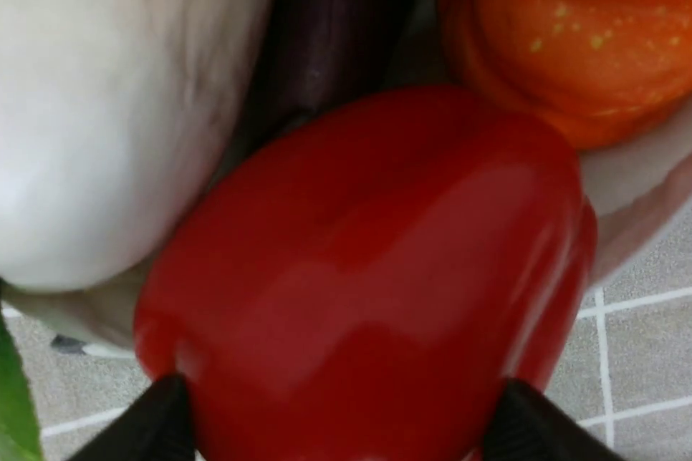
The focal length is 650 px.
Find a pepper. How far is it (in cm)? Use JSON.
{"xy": [367, 280], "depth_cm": 10.0}
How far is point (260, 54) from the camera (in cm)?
13.7
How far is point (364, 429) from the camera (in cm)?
9.7
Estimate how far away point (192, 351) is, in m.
0.107
